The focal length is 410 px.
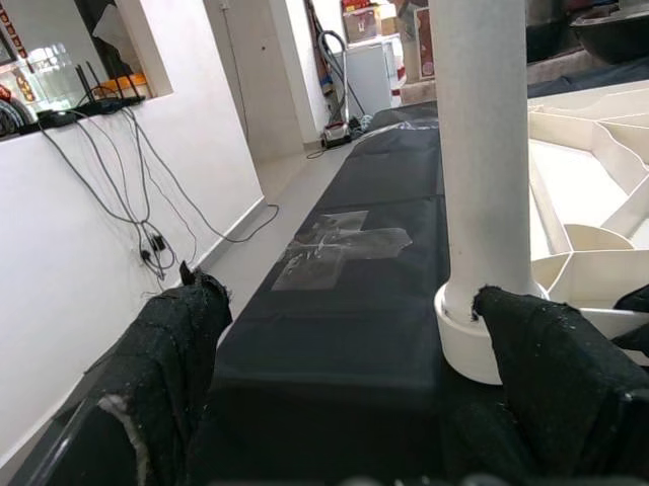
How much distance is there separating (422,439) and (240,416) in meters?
0.094

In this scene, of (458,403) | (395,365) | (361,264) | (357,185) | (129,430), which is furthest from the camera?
(357,185)

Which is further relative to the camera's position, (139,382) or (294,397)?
(294,397)

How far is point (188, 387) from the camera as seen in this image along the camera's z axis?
0.076 meters

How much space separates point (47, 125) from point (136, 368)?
4.908 feet

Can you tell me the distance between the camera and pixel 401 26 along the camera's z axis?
1.167 meters

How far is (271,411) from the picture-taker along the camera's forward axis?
0.215m

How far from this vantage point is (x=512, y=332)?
0.294 feet

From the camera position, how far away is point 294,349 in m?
0.248

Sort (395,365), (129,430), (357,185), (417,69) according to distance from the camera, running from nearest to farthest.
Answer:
1. (129,430)
2. (395,365)
3. (357,185)
4. (417,69)

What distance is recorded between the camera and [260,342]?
0.857 feet

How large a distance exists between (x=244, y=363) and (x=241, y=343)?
0.83 inches

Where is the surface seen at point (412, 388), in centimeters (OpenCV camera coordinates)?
(4.1, 7.1, 20.4)

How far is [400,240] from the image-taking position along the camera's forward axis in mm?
346

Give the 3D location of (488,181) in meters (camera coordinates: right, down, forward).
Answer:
(0.062, -0.025, 0.162)

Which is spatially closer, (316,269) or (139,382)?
(139,382)

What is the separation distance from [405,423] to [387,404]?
1.2cm

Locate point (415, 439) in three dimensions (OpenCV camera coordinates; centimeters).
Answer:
(4.0, 9.0, 19.0)

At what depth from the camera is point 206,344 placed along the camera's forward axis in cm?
8.7

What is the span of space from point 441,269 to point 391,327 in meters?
0.069

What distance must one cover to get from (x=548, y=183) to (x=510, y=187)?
257mm

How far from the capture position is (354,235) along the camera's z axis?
377 millimetres

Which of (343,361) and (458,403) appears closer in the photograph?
(458,403)
